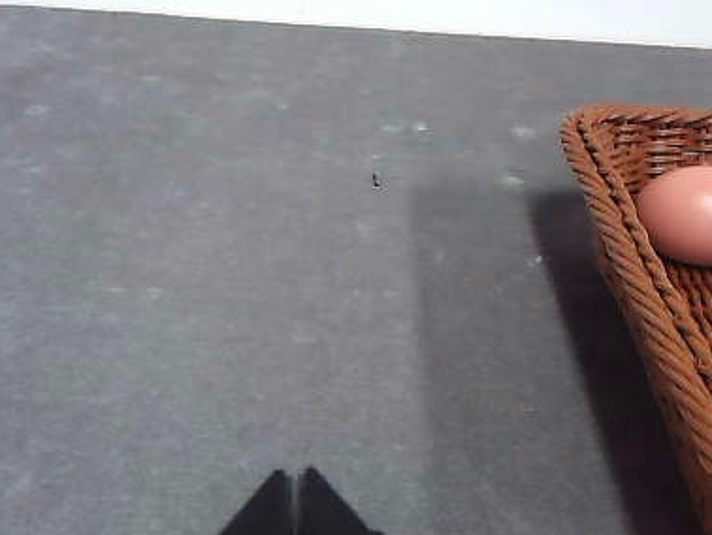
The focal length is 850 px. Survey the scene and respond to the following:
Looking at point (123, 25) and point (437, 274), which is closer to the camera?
point (437, 274)

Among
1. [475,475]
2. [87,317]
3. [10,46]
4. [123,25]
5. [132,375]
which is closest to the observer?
[475,475]

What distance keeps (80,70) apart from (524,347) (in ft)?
1.291

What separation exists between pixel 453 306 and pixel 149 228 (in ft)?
0.495

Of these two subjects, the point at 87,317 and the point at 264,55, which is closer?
the point at 87,317

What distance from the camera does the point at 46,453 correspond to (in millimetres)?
278

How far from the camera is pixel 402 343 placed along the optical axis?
0.349 metres

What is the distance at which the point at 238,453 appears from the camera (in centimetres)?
28.7

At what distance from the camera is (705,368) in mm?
245

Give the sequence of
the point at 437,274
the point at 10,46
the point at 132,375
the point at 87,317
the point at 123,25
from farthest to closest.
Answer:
the point at 123,25
the point at 10,46
the point at 437,274
the point at 87,317
the point at 132,375

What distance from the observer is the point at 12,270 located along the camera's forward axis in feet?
1.210

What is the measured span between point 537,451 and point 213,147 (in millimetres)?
278

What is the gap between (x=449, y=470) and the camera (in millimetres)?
290

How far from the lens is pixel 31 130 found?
49.8 centimetres

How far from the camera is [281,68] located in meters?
0.625

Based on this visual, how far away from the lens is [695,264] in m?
0.391

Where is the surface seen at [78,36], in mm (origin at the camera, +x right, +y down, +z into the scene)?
(-217, -180, 660)

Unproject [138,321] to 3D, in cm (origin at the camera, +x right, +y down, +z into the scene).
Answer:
(-8.9, 2.2, 34.6)

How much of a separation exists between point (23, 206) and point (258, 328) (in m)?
0.154

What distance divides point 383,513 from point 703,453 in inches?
3.85

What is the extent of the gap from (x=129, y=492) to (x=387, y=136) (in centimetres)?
31.7

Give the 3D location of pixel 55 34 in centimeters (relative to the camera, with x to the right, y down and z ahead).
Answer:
(-23.4, -18.1, 65.7)

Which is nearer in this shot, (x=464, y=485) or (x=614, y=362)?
(x=464, y=485)
